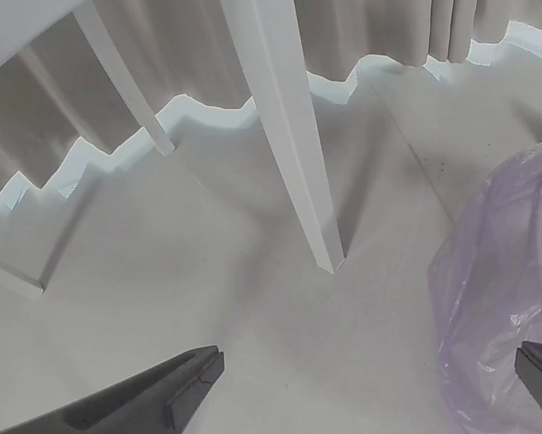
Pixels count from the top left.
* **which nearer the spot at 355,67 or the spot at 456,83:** spot at 456,83
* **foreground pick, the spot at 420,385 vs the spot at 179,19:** spot at 420,385
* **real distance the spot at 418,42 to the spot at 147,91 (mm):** 501
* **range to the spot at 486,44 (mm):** 531
